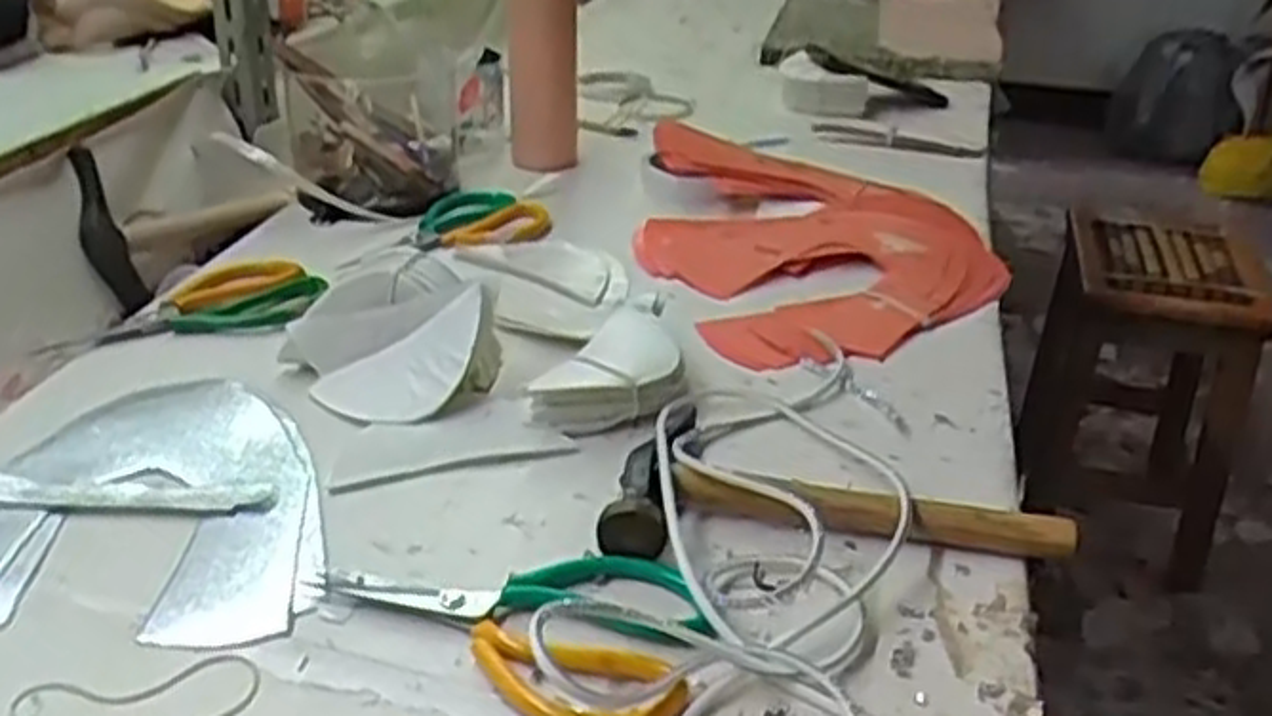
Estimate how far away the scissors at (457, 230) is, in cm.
94.3
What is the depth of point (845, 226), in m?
0.954
